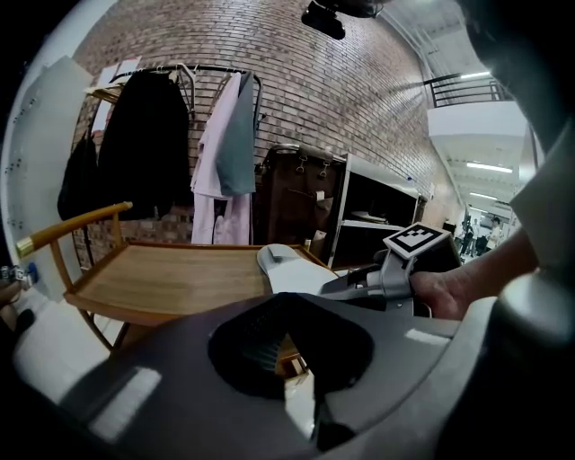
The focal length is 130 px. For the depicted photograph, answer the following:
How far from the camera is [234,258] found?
1.261 feet

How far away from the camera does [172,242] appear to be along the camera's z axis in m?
0.75

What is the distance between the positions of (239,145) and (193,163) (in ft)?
1.75

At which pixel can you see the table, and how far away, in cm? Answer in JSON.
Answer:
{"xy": [171, 278], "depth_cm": 24.1}

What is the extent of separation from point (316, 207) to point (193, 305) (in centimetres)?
49.3

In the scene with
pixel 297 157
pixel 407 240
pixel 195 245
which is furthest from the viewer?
pixel 297 157

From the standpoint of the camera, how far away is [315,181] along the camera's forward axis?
0.55m

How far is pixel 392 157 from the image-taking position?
1.26 m

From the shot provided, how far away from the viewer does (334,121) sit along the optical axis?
926 millimetres

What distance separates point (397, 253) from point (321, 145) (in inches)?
41.81

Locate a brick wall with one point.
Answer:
[359,98]

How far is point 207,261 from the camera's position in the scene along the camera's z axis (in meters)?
0.34

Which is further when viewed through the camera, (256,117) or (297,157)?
(256,117)

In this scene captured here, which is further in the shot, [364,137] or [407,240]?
[364,137]

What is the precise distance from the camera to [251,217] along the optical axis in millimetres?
581

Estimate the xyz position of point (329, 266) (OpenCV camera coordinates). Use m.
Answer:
(0.210, 0.199, 0.653)

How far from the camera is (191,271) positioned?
285 mm

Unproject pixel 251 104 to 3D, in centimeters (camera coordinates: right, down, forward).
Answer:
(-12.7, -42.6, 36.7)

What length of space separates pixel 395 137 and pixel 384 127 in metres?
0.27

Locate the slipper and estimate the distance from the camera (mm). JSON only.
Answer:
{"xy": [288, 267], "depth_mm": 307}
